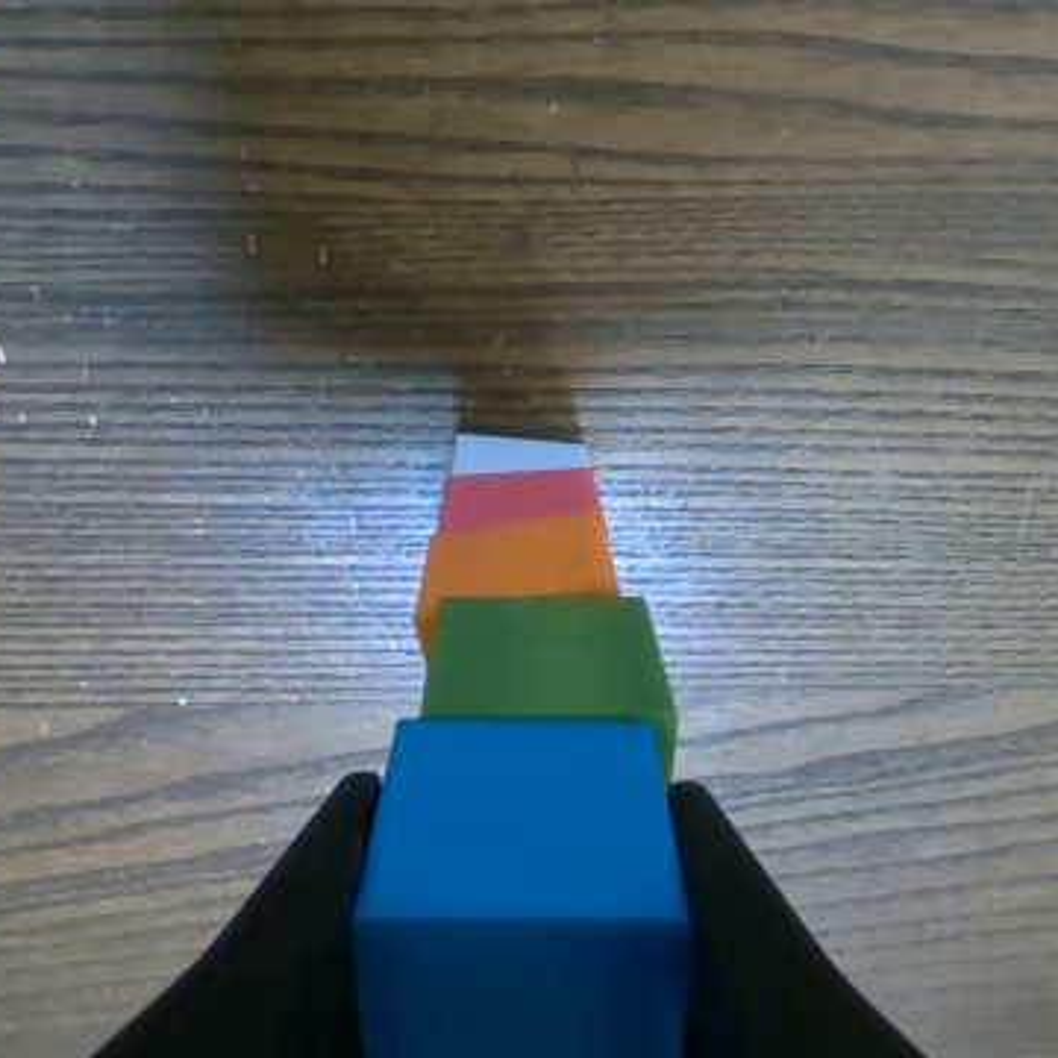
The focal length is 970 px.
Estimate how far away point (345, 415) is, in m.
0.191
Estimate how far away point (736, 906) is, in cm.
7.1
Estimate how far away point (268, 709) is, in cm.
21.6
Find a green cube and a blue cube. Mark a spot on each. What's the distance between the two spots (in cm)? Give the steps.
Green cube: at (539, 659), depth ≈ 10.2 cm
Blue cube: at (518, 912), depth ≈ 7.2 cm
Gap in the image plane ≈ 1.5 cm
Depth gap = 10.2 - 7.2 = 3.0 cm
Distance = sqrt(gap in the image plane^2 + depth gap^2) = sqrt(1.5^2 + 3.0^2) = 3.4 cm
